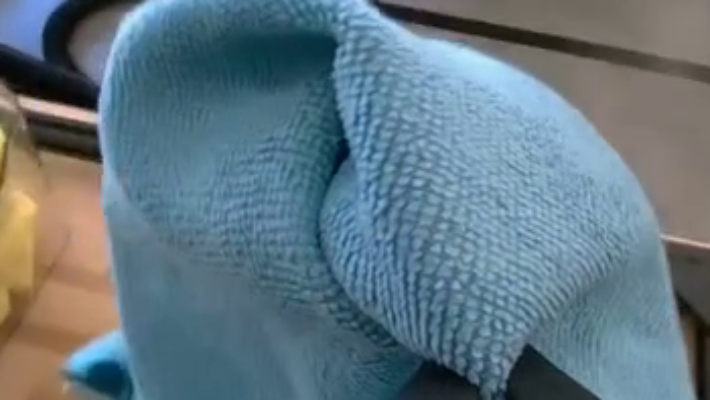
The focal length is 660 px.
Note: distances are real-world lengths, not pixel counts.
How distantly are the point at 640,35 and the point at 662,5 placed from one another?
0.190m

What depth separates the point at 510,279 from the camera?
9.4 cm

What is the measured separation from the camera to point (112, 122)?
119mm

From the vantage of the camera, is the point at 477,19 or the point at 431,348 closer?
the point at 431,348

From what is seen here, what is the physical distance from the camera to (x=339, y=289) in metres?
0.107

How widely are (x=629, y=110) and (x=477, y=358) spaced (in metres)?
1.870

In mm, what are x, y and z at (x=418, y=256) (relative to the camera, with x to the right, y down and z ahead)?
(9, 8, 93)

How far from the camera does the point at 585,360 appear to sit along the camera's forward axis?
104 millimetres

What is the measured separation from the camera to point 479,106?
0.106 metres

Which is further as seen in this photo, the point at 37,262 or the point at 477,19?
the point at 477,19

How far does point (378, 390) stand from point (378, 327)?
12mm

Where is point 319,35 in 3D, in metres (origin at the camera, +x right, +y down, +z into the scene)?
(-0.005, -0.027, 0.113)

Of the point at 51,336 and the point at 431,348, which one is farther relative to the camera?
the point at 51,336

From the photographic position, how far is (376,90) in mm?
103

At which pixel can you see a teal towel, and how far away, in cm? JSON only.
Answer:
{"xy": [353, 248], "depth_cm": 10.2}

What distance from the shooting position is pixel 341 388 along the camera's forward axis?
0.370 ft

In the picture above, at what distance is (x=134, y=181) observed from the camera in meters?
0.120

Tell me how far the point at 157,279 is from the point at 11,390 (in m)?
0.325
